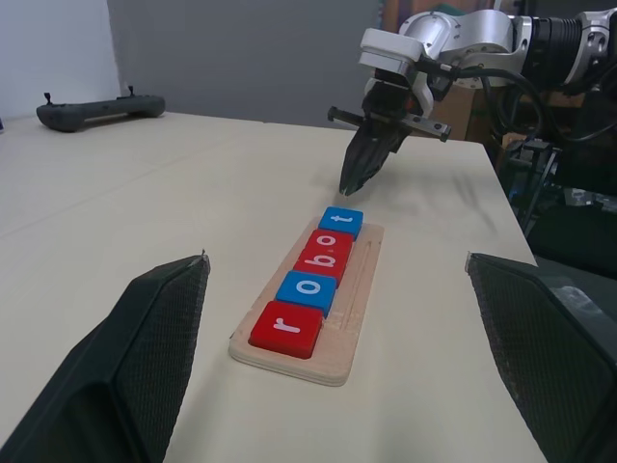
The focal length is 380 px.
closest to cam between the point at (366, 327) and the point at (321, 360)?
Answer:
point at (321, 360)
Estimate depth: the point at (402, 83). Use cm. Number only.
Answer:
31.7
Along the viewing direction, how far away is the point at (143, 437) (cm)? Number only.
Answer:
6.5
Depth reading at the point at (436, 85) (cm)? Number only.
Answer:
32.8
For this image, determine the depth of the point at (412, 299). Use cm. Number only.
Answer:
23.4
